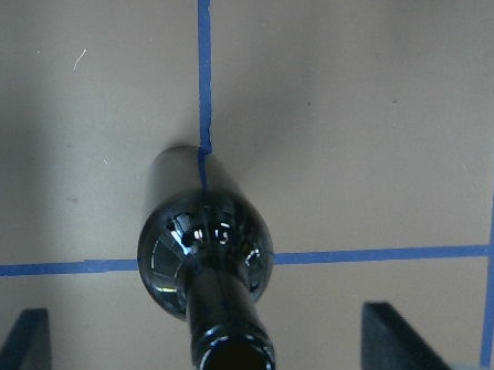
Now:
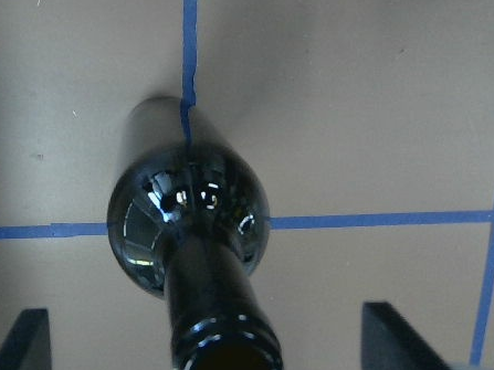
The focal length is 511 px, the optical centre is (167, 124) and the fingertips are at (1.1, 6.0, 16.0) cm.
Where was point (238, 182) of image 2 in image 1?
[245, 222]
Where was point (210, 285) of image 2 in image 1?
[221, 303]
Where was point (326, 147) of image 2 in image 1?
[330, 189]
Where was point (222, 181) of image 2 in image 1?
[232, 221]
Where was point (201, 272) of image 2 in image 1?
[214, 294]
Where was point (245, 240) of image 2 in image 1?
[251, 270]
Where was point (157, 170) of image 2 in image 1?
[178, 212]
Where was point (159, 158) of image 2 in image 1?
[180, 202]
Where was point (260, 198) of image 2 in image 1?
[264, 235]
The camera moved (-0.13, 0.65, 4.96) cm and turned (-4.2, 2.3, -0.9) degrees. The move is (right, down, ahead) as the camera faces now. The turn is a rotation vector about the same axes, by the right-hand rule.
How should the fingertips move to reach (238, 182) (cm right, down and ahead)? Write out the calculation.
Same point in image 1: (245, 222)
Lens distortion: small
Corrected for the turn = (245, 222) rotated by (4.2, -2.3, 0.9) degrees = (222, 184)
Disparity in x = 222 - 238 = -16 px
Pixels from centre = 222 - 167 = 55 px
Depth = (focal length * move right - pixels from centre * move ahead) / disparity = (511 * (-0.13) - 55 * 4.96) / (-16) = (-66.43 - 272.8) / (-16) = -339.23 / (-16) = 21.2 cm
Right of the camera = (x - centre x) * depth / focal length = (238 - 167) * 21.2 / 511 = 2.9 cm
Down from the camera = (y - centre y) * depth / focal length = (182 - 124) * 21.2 / 511 = 2.4 cm
Offset = (right, down, depth) - fingertips = (2.9, 2.4, 21.2) - (1.1, 6.0, 16.0) = (1.8, -3.6, 5.2) cm
If I closed now, would that point be between the fingertips? no
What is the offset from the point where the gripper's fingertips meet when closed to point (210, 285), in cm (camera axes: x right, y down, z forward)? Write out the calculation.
Same point in image 1: (221, 303)
Lens distortion: small
Corrected for the turn = (221, 303) rotated by (4.2, -2.3, 0.9) degrees = (197, 262)
Disparity in y = 262 - 285 = -23 px
Pixels from centre = 262 - 124 = 138 px
Depth = (focal length * move down - pixels from centre * move ahead) / disparity = (511 * 0.65 - 138 * 4.96) / (-23) = (332.15 - 684.48) / (-23) = -352.33 / (-23) = 15.3 cm
Right of the camera = (x - centre x) * depth / focal length = (210 - 167) * 15.3 / 511 = 1.3 cm
Down from the camera = (y - centre y) * depth / focal length = (285 - 124) * 15.3 / 511 = 4.8 cm
Offset = (right, down, depth) - fingertips = (1.3, 4.8, 15.3) - (1.1, 6.0, 16.0) = (0.2, -1.2, -0.7) cm
If I closed now, would that point be between the fingertips? maybe
